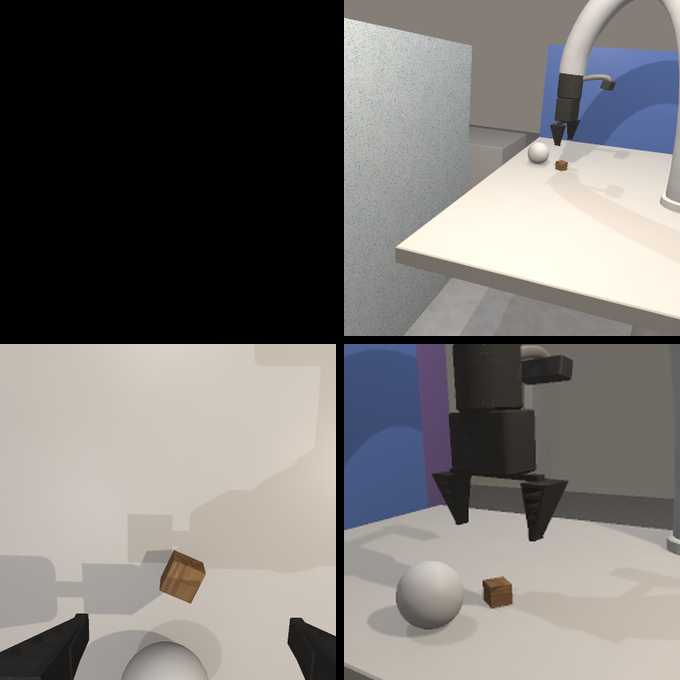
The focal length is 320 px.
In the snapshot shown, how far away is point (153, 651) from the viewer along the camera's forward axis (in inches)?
9.11

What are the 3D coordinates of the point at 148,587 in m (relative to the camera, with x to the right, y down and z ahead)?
(-0.016, 0.060, 0.258)

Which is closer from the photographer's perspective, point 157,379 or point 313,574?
point 157,379

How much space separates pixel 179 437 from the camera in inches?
9.21

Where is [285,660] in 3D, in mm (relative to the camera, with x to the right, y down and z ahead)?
(99, 125, 269)

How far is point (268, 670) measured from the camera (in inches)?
10.66

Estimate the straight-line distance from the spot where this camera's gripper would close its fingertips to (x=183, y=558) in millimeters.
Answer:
75

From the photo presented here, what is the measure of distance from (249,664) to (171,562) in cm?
12.1

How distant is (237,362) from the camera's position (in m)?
0.22

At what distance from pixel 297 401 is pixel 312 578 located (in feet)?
0.45

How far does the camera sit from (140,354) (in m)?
0.22

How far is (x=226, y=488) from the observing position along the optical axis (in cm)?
24.1

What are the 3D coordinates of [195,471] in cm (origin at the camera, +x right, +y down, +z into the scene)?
(2.1, -3.0, 23.9)

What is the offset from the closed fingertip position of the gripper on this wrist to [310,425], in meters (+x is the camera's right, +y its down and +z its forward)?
(0.092, -0.126, 0.058)

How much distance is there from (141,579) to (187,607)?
1.74 inches

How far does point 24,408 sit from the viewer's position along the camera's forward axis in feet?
0.76

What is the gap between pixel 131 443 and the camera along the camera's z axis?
0.24 metres

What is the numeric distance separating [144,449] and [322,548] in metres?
0.16

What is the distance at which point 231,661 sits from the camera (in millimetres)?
270

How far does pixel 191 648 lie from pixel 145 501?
0.13m

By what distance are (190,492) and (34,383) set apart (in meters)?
0.14
